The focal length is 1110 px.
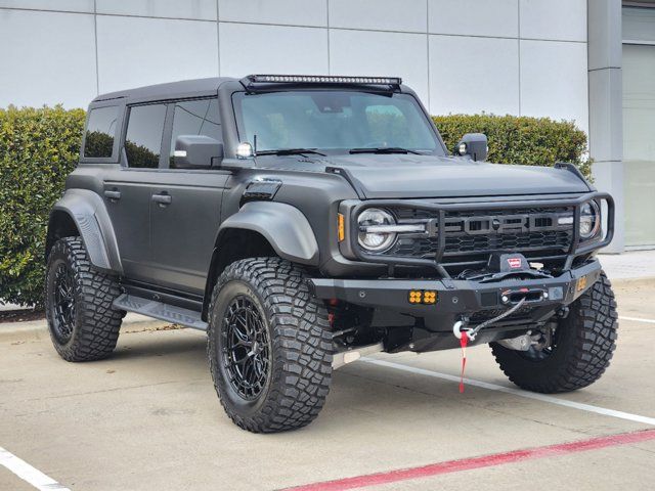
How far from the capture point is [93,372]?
827 cm

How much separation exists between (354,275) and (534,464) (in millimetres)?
1357

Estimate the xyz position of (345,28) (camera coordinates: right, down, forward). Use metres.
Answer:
(0.24, -2.97, 15.13)

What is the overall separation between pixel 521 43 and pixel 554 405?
35.7ft

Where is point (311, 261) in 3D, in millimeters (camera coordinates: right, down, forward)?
(-85, 85, 5922)

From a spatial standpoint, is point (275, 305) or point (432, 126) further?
point (432, 126)

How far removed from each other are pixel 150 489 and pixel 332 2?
10.9m

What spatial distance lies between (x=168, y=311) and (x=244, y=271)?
1655 mm

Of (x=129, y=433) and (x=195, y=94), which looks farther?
(x=195, y=94)

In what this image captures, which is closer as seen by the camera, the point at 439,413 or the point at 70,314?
the point at 439,413

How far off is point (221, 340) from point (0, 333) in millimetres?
4264

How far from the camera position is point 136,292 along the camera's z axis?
26.9 feet

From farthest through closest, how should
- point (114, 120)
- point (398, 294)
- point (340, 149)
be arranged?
point (114, 120) → point (340, 149) → point (398, 294)

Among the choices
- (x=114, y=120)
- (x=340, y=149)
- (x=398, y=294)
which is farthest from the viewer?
(x=114, y=120)

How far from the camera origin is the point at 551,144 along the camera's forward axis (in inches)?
558

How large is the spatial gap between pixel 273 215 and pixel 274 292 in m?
0.47

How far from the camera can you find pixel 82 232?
8383mm

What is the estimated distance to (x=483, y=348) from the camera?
9.12 meters

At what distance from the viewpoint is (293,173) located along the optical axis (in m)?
6.30

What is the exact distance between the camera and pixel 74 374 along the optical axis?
8195 millimetres

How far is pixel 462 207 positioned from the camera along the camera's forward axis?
5934mm

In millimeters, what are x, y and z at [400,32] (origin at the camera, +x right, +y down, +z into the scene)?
(1030, -3003, 15602)

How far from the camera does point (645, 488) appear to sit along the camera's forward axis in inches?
196
